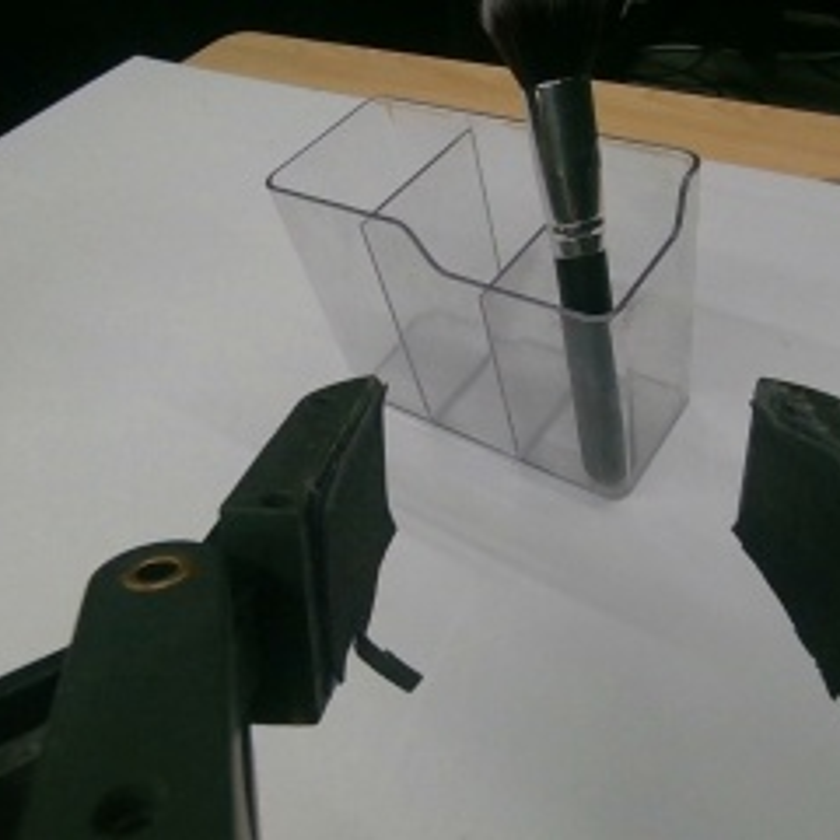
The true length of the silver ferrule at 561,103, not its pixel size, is 4.8 centimetres.
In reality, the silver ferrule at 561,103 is 1.6 centimetres wide.
